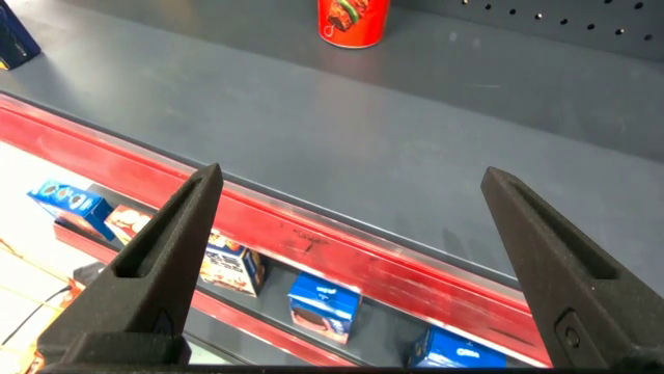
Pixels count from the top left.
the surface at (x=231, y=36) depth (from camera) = 0.367 meters
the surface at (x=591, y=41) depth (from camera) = 0.392 meters
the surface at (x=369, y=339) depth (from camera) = 0.562 meters
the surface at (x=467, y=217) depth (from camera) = 0.260 meters
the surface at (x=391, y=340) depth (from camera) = 0.562 meters
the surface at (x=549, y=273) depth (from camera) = 0.087 meters
